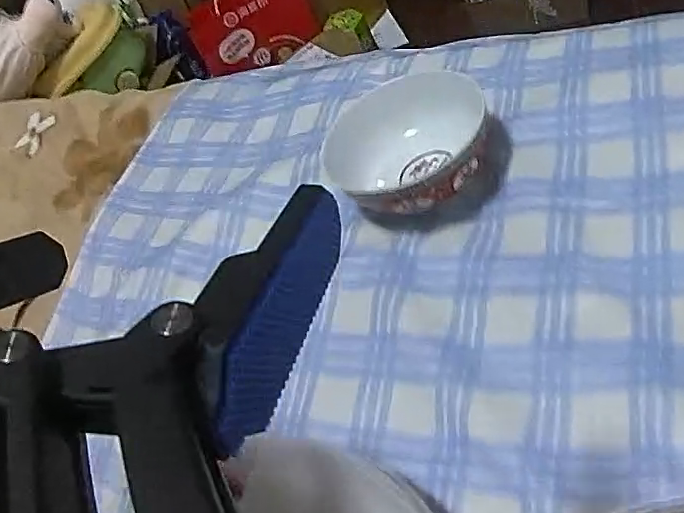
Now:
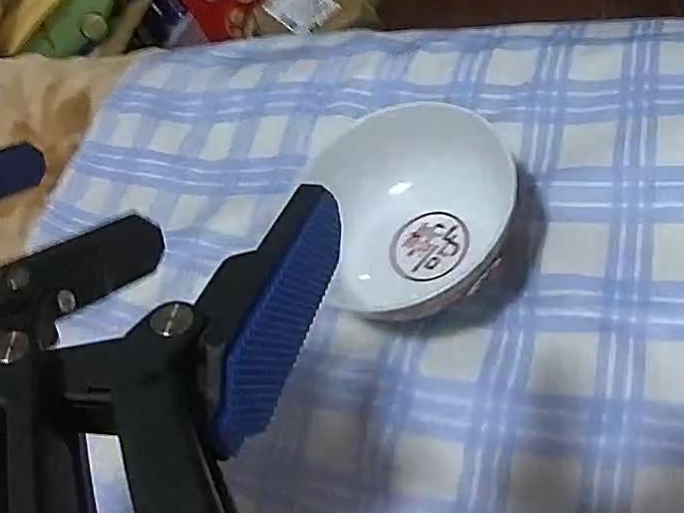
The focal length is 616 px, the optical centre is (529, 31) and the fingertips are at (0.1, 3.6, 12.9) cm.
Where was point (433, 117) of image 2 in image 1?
[429, 81]
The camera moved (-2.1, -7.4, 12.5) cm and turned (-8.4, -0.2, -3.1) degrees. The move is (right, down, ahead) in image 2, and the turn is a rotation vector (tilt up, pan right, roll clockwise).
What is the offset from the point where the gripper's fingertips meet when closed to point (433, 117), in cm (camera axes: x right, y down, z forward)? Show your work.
Match in image 1: (429, 81)
Lens distortion: small
Corrected for the turn = (429, 81) rotated by (8.4, 0.2, 3.1) degrees = (431, -15)
Disparity in y = -15 - 117 = -132 px
Pixels from centre = -15 - 31 = -46 px
Depth = (focal length * move down - pixels from centre * move ahead) / disparity = (616 * (-7.4) - (-46) * 12.5) / (-132) = (-4558.4 - (-575)) / (-132) = -3983.4 / (-132) = 30.2 cm
Right of the camera = (x - centre x) * depth / focal length = (433 - 529) * 30.2 / 616 = -4.7 cm
Down from the camera = (y - centre y) * depth / focal length = (117 - 31) * 30.2 / 616 = 4.2 cm
Offset = (right, down, depth) - fingertips = (-4.7, 4.2, 30.2) - (0.1, 3.6, 12.9) = (-4.8, 0.6, 17.3) cm
Between the fingers? no
